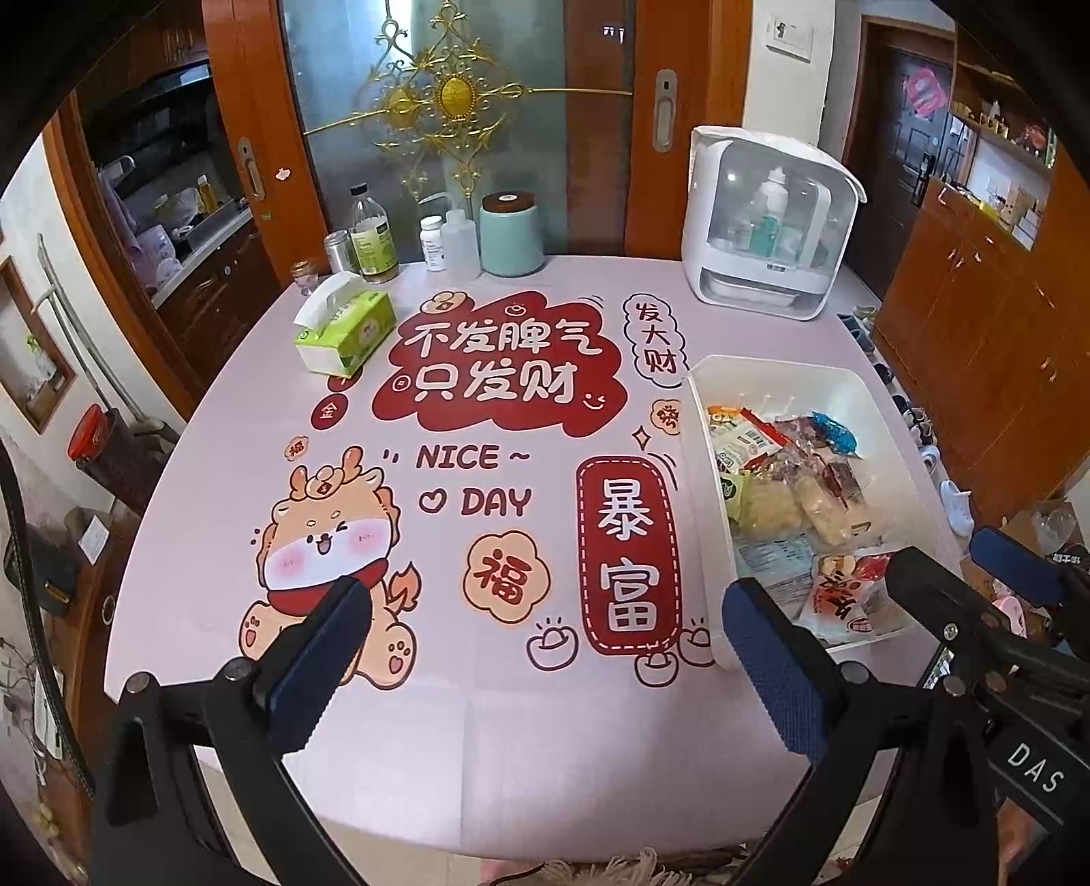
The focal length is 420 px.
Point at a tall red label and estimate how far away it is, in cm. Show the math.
Position in the image: (627, 553)
Edges: (578, 559), (678, 554)
Span in the image = √((678 - 578)² + (559 - 554)²) = 100 px
Physical span ≈ 9.7 cm
Depth = focal length × physical span / span in the image = 420 × 9.7 / 100 = 40.7 cm
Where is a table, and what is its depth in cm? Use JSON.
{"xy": [518, 748], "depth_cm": 28.4}
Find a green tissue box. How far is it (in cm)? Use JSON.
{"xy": [344, 330], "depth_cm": 50.8}
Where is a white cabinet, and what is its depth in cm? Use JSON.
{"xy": [774, 220], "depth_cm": 49.7}
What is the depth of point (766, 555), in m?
0.34
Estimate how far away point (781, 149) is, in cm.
39.7
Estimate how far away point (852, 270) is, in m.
2.27
